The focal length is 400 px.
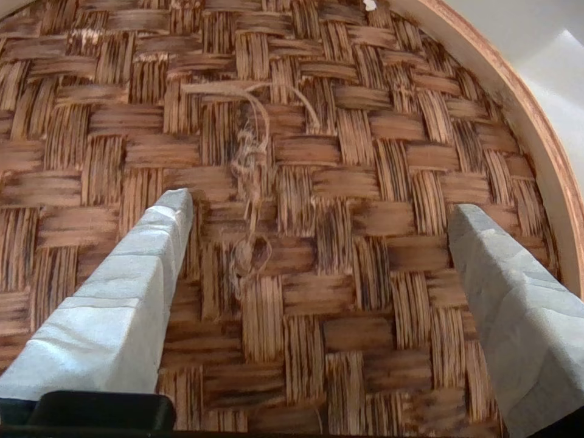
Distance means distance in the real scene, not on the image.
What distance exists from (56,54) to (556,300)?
17.7 centimetres

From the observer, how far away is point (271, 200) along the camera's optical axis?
0.450ft

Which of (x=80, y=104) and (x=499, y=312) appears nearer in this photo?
(x=499, y=312)

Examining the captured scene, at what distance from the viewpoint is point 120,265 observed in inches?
3.61

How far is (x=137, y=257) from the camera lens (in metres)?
0.095

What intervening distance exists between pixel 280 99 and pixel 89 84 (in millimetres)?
70

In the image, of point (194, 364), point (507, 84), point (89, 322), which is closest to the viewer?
point (89, 322)

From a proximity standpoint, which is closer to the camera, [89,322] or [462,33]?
[89,322]

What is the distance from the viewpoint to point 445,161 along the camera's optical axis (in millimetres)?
152

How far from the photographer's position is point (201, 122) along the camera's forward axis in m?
0.143

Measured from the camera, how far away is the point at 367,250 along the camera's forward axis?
0.447ft

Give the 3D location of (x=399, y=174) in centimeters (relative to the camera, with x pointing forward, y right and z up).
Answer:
(14.7, 4.0, 1.7)

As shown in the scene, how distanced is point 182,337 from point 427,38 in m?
0.157

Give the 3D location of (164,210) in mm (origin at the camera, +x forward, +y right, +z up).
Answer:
(115, -37, 2)

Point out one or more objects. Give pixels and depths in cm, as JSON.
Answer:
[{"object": "lid", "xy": [356, 121], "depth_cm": 15.2}]

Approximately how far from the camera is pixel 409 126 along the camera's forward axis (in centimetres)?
15.4

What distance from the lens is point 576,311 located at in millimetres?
86
